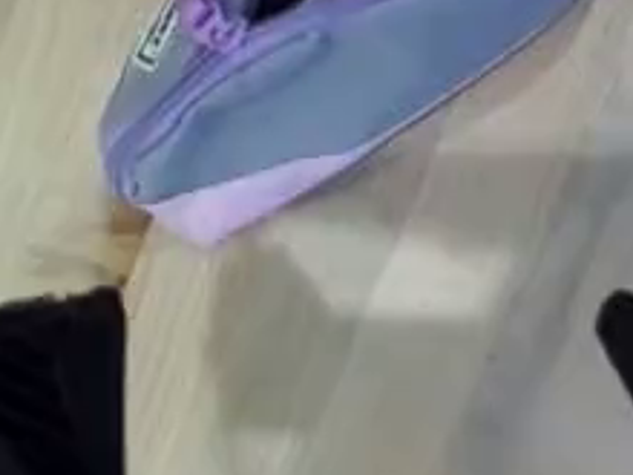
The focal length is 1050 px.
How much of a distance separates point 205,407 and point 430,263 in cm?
10.3

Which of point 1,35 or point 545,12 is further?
point 1,35

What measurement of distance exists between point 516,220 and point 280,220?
0.086 metres

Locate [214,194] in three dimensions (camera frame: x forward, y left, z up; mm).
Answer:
(380, 37, 16)

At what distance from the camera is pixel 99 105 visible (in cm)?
42.1

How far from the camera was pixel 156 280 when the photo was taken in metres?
0.416

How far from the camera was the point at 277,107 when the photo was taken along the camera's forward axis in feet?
1.129

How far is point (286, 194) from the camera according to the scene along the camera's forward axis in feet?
1.275

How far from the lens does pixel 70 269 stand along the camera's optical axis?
42.1 centimetres

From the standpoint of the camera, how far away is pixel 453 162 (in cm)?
40.1

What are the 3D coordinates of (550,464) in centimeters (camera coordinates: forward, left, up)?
(39.4, -8.1, -8.1)

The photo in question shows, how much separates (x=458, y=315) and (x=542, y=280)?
31mm

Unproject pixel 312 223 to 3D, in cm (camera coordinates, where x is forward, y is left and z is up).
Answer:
(40.8, 0.3, 0.5)

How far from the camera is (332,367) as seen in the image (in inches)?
15.96

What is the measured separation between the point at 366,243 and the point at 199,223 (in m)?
0.063

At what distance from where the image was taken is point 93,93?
422 millimetres

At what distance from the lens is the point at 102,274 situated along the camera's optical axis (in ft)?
1.375

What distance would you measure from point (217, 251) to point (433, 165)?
88 millimetres

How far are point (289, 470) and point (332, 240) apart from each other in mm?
90
